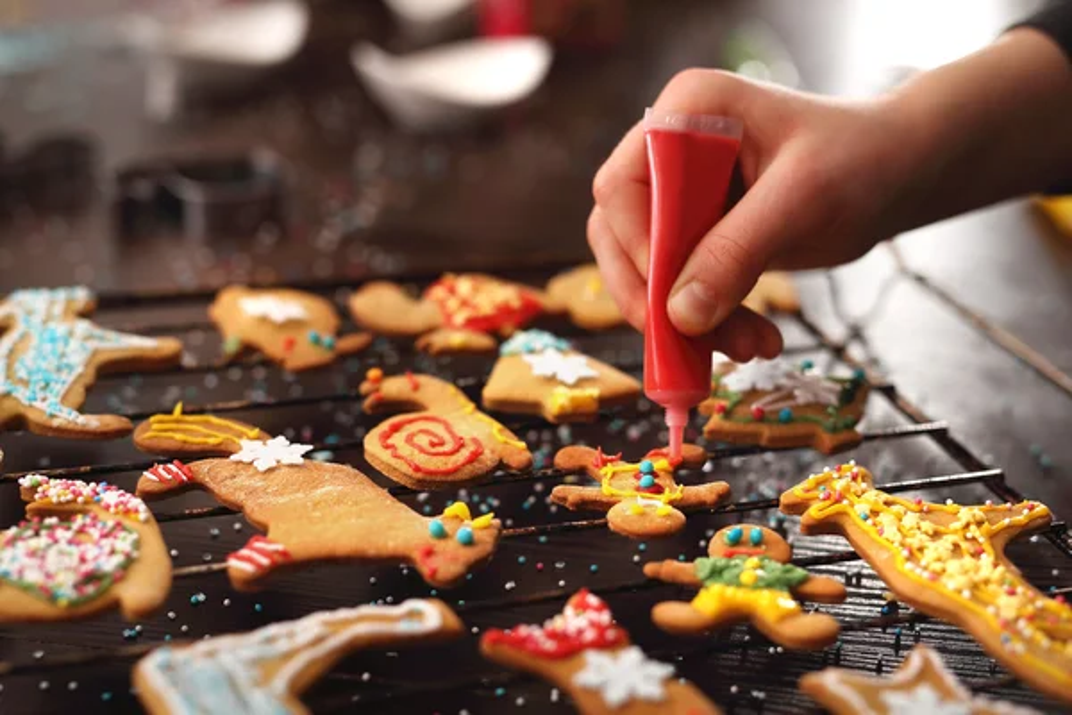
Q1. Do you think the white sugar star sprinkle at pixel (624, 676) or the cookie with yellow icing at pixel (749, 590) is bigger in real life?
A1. cookie with yellow icing

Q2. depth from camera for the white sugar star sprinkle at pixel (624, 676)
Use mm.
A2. 475

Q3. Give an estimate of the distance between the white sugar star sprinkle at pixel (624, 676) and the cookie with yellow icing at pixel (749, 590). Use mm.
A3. 51

